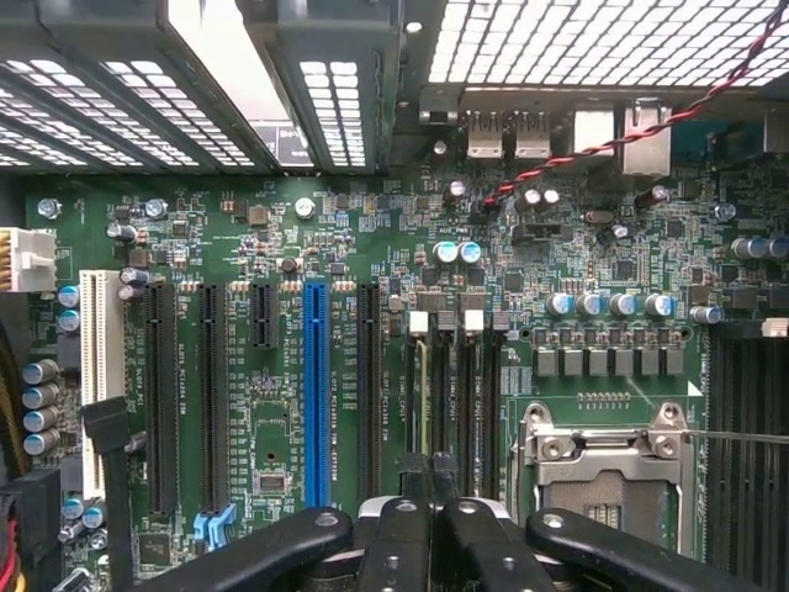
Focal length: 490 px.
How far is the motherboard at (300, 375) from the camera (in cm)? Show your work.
Actual size ≈ 27.3 cm
Endpoints: (31, 385), (707, 360)
Size in pixels = √((707 − 31)² + (385 − 360)²) = 676 px
Distance from the camera = focal length × actual size / size in pixels = 490 × 27.3 / 676 = 19.8 cm
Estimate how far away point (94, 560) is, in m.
0.195
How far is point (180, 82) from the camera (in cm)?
10.8
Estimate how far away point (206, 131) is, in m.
0.141
